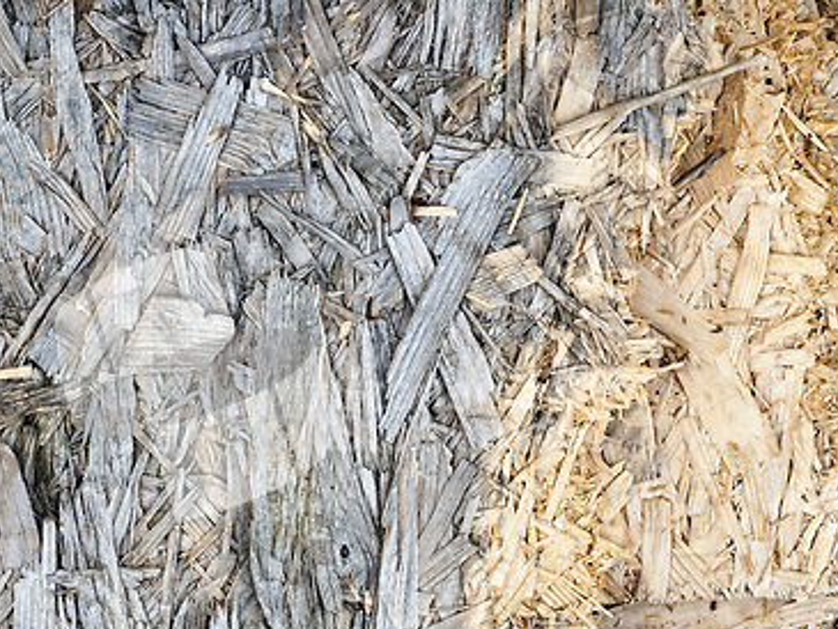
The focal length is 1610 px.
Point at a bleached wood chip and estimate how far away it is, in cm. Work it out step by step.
Position in the image: (451, 274)
Opposite edges: (384, 432), (501, 150)
Span in the image = sqrt((501 - 384)^2 + (432 - 150)^2) = 305 px
Actual span ≈ 6.3 cm
Depth = focal length * actual span / span in the image = 1610 * 6.3 / 305 = 33.3 cm
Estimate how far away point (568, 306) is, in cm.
33.6
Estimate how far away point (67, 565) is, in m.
0.327
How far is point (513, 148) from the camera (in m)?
0.332
